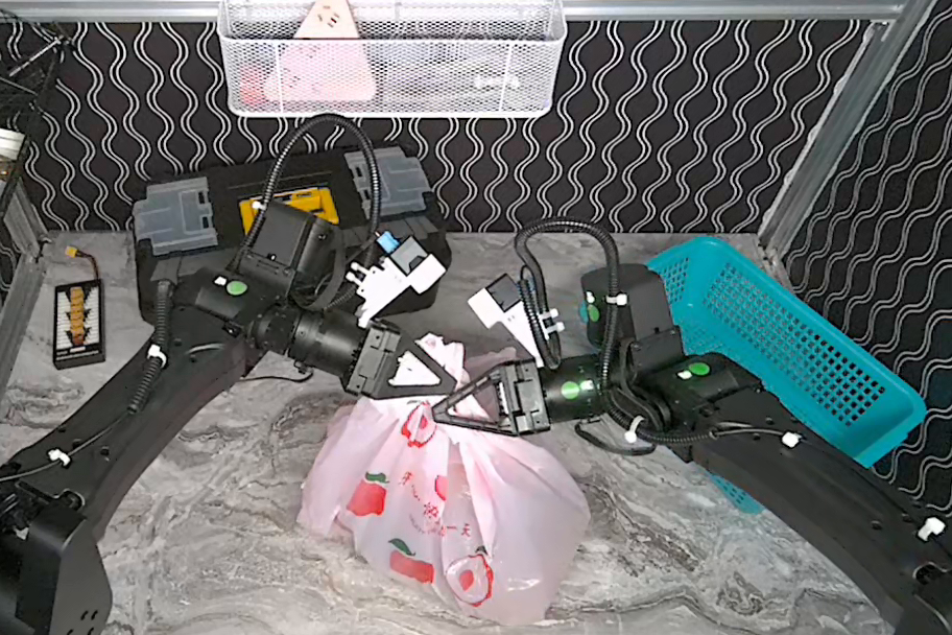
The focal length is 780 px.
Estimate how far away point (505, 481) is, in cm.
74.2
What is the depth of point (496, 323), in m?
0.719
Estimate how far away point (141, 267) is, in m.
0.979
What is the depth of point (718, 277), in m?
1.091
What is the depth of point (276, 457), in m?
0.989
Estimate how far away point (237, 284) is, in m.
0.608
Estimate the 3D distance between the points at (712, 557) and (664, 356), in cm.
38.8
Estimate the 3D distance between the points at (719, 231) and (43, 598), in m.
1.160
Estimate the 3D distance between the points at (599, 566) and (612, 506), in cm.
8.1
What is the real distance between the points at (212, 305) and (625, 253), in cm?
82.4
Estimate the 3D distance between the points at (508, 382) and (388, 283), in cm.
13.7
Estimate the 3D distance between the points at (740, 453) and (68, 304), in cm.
90.3
